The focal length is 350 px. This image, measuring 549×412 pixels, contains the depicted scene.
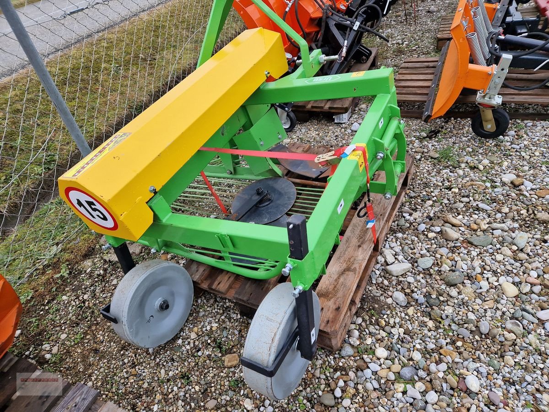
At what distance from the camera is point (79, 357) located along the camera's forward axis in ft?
8.35

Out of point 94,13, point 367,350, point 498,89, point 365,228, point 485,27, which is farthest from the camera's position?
point 94,13

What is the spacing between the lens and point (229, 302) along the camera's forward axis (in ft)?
8.77

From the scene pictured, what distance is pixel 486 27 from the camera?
154 inches

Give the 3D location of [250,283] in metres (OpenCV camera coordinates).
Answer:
(-0.18, 0.55, 2.51)

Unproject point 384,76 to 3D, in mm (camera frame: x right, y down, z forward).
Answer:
(709, -839, 2273)

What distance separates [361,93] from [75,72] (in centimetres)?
463

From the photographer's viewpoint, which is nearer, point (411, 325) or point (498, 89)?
point (411, 325)

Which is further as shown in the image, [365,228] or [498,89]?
[498,89]

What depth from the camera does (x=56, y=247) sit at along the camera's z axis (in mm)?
3408

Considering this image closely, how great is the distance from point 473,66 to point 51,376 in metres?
4.19

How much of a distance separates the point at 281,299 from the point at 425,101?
3390 millimetres

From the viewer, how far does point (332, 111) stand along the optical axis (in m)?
4.34

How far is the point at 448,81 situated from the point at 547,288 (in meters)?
2.11

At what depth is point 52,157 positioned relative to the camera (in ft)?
13.6

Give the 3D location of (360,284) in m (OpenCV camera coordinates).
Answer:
(0.59, 0.54, 2.44)

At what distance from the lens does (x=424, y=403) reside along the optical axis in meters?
1.94

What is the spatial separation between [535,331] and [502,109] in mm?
2542

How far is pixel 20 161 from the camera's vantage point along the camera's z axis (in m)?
4.05

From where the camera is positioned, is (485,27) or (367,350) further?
(485,27)

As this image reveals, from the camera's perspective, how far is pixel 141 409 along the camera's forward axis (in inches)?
86.0

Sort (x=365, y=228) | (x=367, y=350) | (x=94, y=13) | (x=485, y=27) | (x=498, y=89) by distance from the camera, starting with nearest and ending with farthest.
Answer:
1. (x=367, y=350)
2. (x=365, y=228)
3. (x=498, y=89)
4. (x=485, y=27)
5. (x=94, y=13)

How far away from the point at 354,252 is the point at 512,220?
1.39 m
